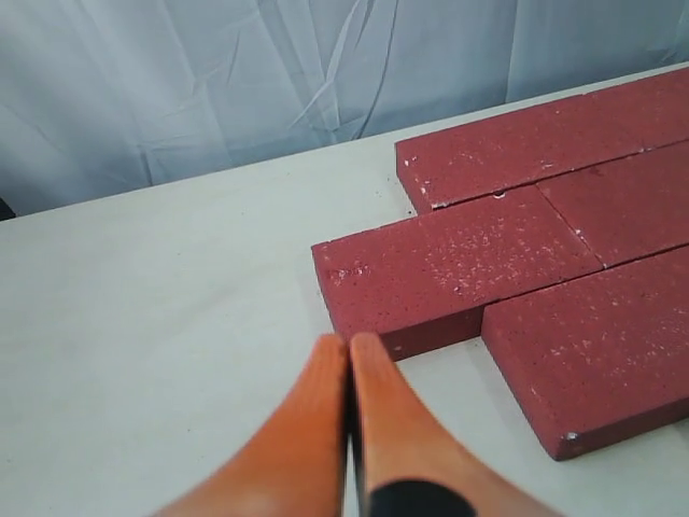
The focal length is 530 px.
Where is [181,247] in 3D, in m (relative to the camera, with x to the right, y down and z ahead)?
(-0.181, 0.014, 0.597)

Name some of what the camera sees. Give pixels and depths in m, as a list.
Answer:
- bare pale table [163, 324]: 0.527 m

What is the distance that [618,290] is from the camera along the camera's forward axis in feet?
1.46

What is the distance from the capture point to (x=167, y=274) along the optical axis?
0.57m

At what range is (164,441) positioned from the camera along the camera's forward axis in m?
0.45

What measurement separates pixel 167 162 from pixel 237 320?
0.929 feet

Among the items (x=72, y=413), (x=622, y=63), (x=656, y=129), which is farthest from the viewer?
(x=622, y=63)

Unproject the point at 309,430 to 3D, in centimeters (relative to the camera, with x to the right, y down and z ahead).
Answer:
(-0.5, 2.9, 7.8)

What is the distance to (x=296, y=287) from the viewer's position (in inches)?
21.35

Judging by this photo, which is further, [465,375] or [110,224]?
[110,224]

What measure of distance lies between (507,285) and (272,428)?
0.41 meters

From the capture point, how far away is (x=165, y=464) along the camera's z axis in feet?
1.42

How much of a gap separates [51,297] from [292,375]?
28.4 cm

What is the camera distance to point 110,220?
64.0 centimetres

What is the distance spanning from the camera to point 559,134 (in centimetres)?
58.4

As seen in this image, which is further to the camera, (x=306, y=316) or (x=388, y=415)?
(x=306, y=316)

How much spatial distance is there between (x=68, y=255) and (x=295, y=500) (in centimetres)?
62.4

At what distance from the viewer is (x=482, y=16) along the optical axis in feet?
2.14
